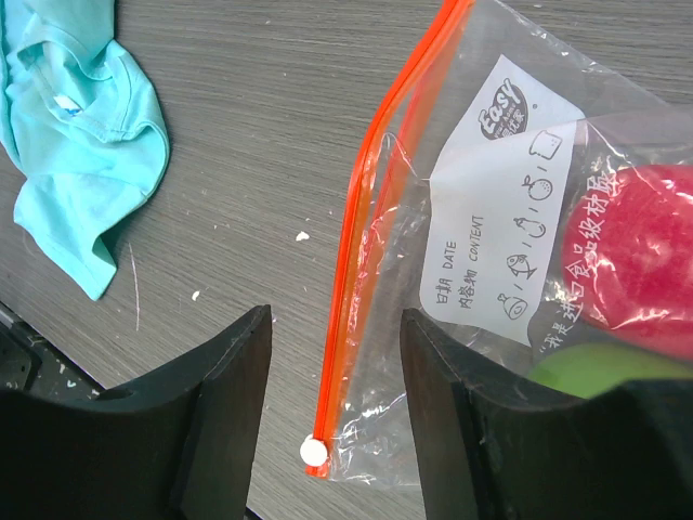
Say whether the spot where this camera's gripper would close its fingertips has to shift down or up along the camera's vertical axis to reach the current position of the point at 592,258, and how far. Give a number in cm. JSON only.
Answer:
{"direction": "up", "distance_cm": 2.0}

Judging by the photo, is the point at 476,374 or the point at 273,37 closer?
the point at 476,374

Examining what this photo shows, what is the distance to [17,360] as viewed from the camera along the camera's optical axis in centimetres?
42.1

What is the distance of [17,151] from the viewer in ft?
1.544

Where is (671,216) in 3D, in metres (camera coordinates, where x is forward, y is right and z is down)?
(0.146, 0.115, -0.017)

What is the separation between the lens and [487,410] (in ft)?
0.202

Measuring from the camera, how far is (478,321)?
0.192m

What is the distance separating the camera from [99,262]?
38.6 centimetres

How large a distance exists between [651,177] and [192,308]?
1.007 ft

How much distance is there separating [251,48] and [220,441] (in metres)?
0.342

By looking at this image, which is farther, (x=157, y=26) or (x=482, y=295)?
(x=157, y=26)

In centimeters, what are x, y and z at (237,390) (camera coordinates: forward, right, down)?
(10.1, -2.4, 3.0)

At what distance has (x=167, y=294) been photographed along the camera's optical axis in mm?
356

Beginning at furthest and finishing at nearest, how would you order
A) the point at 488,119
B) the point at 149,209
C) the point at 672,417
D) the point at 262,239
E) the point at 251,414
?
the point at 149,209 → the point at 262,239 → the point at 488,119 → the point at 251,414 → the point at 672,417

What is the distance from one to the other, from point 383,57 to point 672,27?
0.162 meters

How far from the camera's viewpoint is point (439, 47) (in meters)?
0.185

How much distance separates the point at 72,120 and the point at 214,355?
0.417 metres

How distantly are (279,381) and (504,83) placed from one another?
22.7cm

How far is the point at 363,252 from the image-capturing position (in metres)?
0.195

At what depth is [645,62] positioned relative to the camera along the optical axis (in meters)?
0.223

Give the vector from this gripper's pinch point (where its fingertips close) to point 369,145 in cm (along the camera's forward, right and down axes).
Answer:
(3.4, 1.5, -6.9)

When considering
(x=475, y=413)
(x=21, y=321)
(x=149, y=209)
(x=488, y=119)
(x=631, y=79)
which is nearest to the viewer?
(x=475, y=413)

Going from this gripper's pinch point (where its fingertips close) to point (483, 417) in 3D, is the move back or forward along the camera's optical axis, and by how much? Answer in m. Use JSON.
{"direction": "back", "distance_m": 0.086}

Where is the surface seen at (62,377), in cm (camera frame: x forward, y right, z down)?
(40.3, -26.6, 10.8)

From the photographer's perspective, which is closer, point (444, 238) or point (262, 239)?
point (444, 238)

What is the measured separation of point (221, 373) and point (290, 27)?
0.323 metres

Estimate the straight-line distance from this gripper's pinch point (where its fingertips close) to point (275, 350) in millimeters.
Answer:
165
